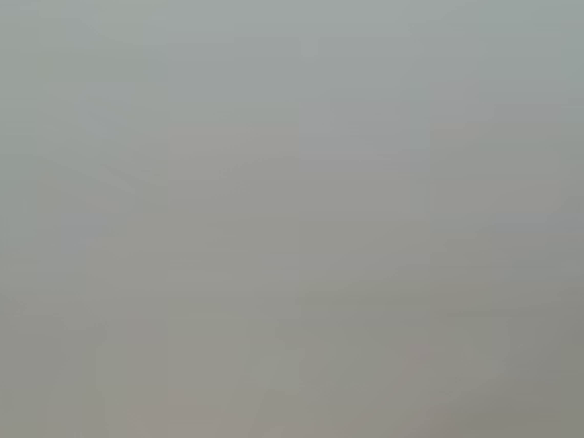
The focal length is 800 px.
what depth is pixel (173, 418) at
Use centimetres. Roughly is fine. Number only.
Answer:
47
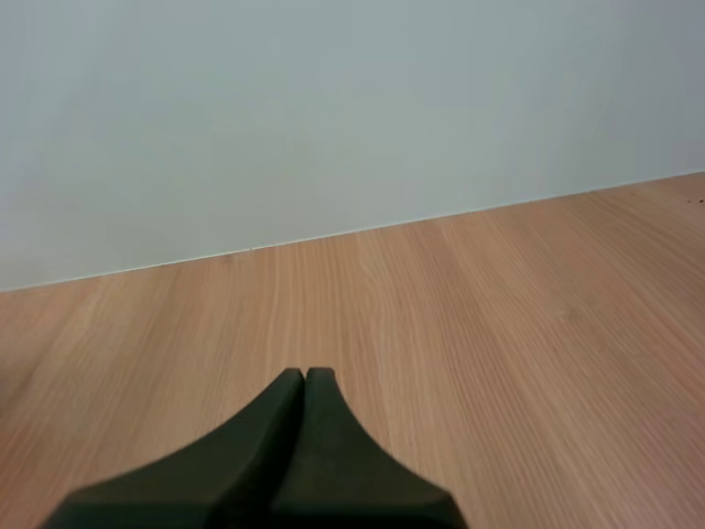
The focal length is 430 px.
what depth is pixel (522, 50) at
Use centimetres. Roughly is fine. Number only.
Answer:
36
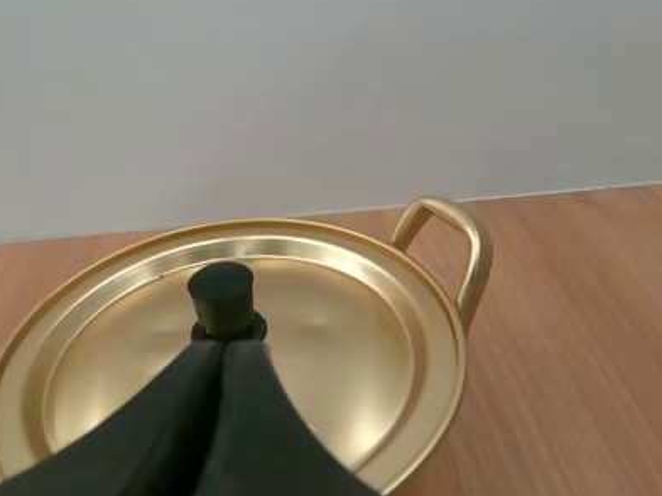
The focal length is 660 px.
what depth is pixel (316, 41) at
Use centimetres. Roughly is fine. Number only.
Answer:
38
